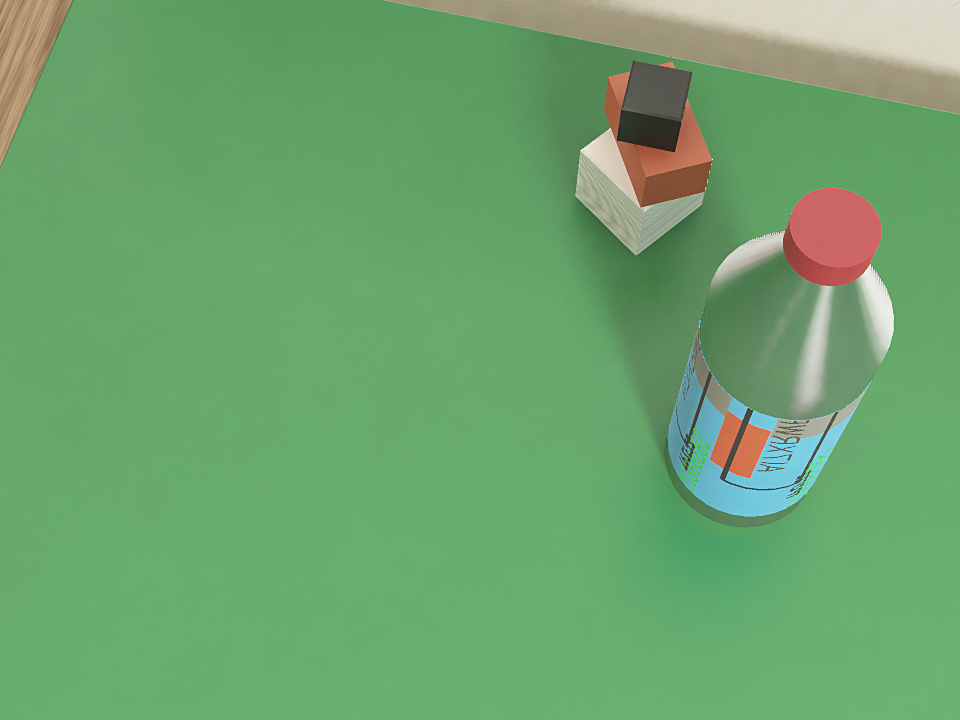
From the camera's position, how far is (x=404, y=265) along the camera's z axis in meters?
0.73

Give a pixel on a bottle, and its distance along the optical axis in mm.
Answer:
[780, 362], 543 mm

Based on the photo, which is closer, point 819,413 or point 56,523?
point 819,413

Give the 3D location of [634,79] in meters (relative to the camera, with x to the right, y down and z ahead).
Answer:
(0.066, -0.120, 0.665)

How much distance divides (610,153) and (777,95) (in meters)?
0.12

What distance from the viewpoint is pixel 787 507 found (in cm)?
66.8

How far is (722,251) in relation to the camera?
0.74 m

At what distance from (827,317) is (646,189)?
17.4 cm

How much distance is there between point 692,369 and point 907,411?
15.1 centimetres

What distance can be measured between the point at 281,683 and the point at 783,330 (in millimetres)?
265

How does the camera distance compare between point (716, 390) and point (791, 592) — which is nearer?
point (716, 390)

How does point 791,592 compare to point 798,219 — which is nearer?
point 798,219

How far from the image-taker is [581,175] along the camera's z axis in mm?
729

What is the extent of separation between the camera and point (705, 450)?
2.059 feet

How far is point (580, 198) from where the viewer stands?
0.75 meters

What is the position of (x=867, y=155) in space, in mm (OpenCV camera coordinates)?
(190, -100, 761)

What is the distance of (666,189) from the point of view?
2.264 ft

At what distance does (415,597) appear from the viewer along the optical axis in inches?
26.29
